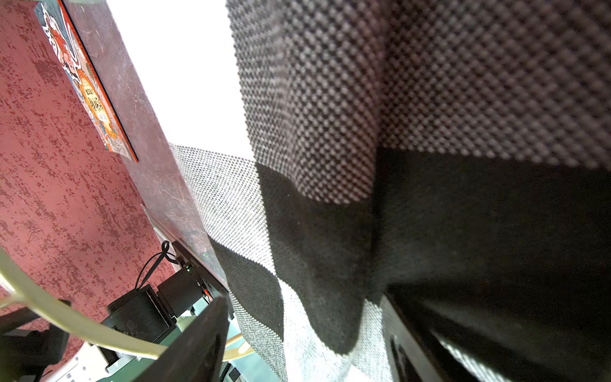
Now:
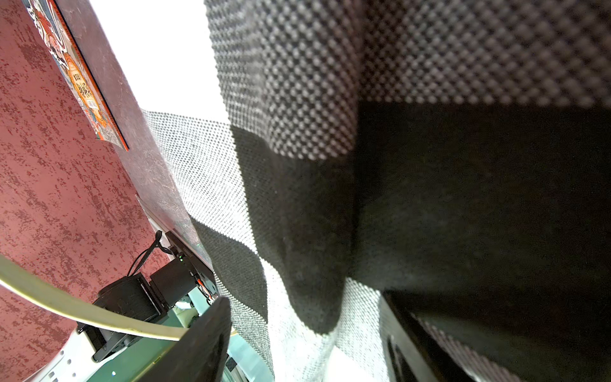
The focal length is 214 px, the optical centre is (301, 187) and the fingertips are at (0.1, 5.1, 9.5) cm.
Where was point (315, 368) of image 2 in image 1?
out of view
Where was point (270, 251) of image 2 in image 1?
[290, 273]
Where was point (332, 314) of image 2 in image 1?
[352, 335]
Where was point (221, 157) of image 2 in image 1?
[244, 188]
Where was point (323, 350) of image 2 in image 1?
[342, 369]
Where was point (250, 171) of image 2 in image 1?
[272, 202]
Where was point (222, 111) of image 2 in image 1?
[248, 150]
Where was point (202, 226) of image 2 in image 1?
[222, 247]
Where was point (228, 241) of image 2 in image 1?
[246, 262]
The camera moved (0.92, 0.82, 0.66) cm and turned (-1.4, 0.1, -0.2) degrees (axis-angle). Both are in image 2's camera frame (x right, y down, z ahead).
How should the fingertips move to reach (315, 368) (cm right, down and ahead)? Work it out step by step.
Match in image 1: out of view, so can't triangulate
Estimated depth ≈ 10.9 cm
Right of the camera ≈ 0.7 cm
Down from the camera ≈ 8.6 cm
From the fingertips = (right, down, depth) - fingertips = (0.7, 8.6, 10.9) - (0.1, 5.1, 9.5) = (0.6, 3.5, 1.4) cm
Between the fingers? no
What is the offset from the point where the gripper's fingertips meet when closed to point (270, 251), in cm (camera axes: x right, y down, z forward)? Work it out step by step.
Match in image 1: (290, 273)
Lens distortion: small
Corrected for the turn = (290, 273) rotated by (1.4, -0.1, 0.2) degrees = (289, 267)
Parallax in x = 289 - 270 = 19 px
Pixels from centre = 289 - 301 = -12 px
Depth = (focal length * move right - pixels from centre * move ahead) / parallax = (214 * 0.92 - (-12) * 0.66) / 19 = (196.88 - (-7.92)) / 19 = 204.8 / 19 = 10.8 cm
Right of the camera ≈ -1.6 cm
Down from the camera ≈ 3.0 cm
From the fingertips = (right, down, depth) - fingertips = (-1.6, 3.0, 10.8) - (0.1, 5.1, 9.5) = (-1.7, -2.1, 1.3) cm
Between the fingers? no
